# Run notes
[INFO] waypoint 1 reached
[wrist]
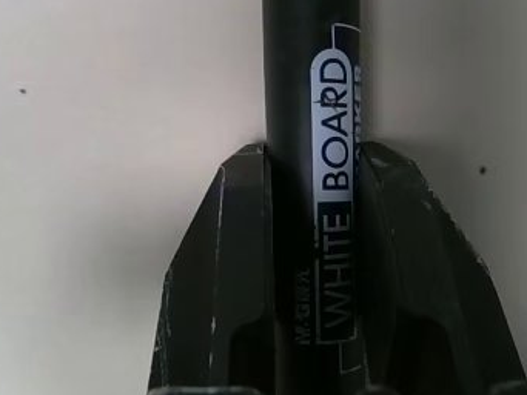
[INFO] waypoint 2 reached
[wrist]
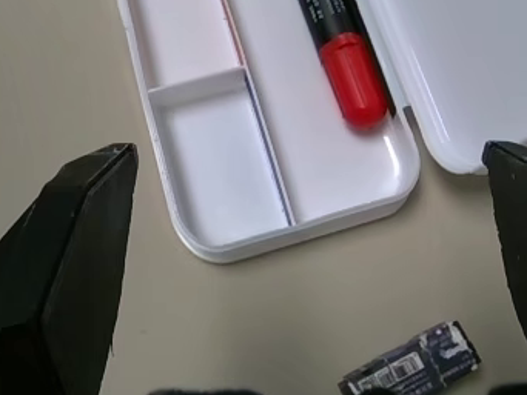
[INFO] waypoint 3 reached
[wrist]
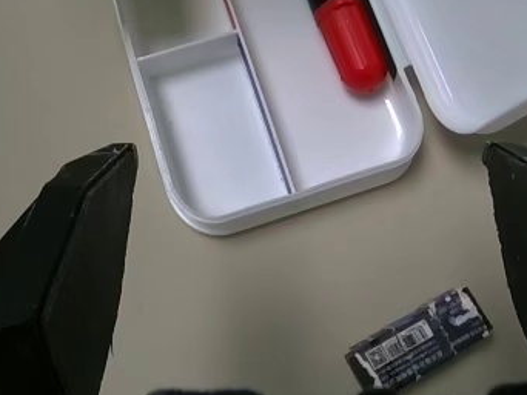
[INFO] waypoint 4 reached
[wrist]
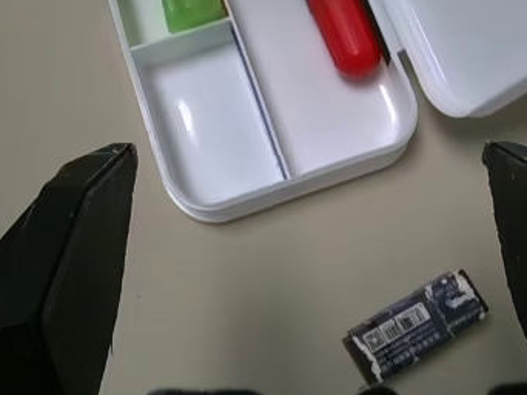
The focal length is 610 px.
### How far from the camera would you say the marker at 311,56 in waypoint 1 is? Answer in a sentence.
From the lens, the marker at 311,56 in waypoint 1 is about 108 mm away.

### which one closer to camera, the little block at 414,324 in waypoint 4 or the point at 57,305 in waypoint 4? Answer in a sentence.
Of the two, the little block at 414,324 in waypoint 4 and the point at 57,305 in waypoint 4, the one nearest the camera is the point at 57,305 in waypoint 4.

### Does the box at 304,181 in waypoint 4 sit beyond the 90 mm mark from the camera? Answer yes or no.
yes

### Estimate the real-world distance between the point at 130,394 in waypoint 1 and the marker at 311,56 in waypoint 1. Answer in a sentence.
Measured point to point, the point at 130,394 in waypoint 1 and the marker at 311,56 in waypoint 1 are 78 mm apart.

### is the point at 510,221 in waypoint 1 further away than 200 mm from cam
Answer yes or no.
no

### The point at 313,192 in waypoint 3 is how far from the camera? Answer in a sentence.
As far as I can tell, the point at 313,192 in waypoint 3 is 195 mm from the camera.

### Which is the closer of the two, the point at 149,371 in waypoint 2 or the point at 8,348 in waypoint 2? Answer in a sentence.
Of the point at 8,348 in waypoint 2 and the point at 149,371 in waypoint 2, the one nearer the lens is the point at 8,348 in waypoint 2.

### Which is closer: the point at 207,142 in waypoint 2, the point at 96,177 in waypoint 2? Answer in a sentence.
Measured from the camera, the closer of the point at 207,142 in waypoint 2 and the point at 96,177 in waypoint 2 is the point at 96,177 in waypoint 2.

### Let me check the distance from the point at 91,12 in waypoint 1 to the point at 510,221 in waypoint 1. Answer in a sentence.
The distance of the point at 91,12 in waypoint 1 from the point at 510,221 in waypoint 1 is about 101 mm.

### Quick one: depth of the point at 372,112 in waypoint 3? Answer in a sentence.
From where the picture was taken, the point at 372,112 in waypoint 3 is about 208 mm away.

